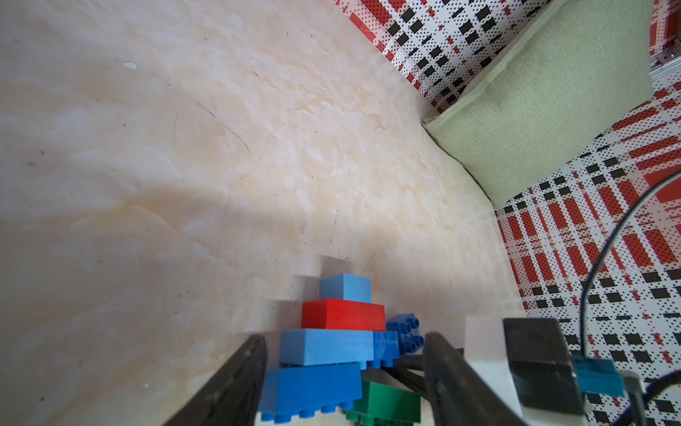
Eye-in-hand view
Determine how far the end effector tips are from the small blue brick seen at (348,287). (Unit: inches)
around 3.7 inches
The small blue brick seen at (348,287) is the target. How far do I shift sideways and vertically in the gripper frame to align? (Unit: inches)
right 0.2 inches; down 1.9 inches
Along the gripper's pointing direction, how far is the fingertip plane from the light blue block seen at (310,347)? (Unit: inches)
around 1.4 inches
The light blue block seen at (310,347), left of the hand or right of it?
left
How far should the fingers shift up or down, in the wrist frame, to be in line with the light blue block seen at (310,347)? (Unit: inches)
down 2.0 inches
